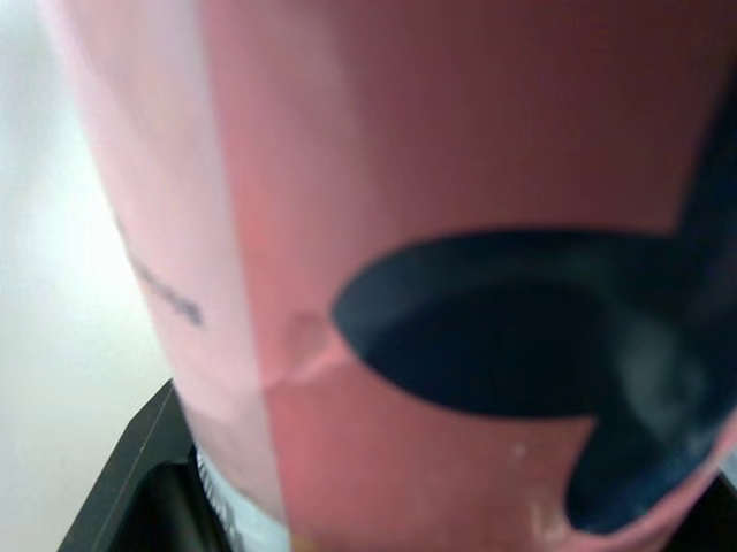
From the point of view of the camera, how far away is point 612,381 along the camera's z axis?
0.058m

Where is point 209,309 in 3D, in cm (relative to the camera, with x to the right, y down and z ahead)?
(-2.2, 0.5, 6.0)

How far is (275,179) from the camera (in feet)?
0.173

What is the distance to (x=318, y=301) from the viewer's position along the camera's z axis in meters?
0.055

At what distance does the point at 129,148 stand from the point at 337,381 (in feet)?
0.149

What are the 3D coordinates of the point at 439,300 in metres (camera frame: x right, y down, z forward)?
(0.008, 0.003, 0.053)

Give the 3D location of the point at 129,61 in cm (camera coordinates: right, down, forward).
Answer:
(-3.3, -2.9, 6.1)

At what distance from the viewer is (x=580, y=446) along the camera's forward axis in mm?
58

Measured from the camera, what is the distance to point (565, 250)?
0.176 ft

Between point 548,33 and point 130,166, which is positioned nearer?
point 548,33

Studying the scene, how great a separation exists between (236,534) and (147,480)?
0.015m

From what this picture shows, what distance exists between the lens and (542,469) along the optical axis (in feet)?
0.187

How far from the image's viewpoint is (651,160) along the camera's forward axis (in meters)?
0.054

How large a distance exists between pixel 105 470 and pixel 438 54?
0.236 feet

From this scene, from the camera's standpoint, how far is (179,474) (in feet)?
0.211

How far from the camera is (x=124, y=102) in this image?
6.4 cm

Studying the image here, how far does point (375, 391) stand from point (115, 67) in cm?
5.8

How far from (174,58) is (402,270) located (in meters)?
0.038
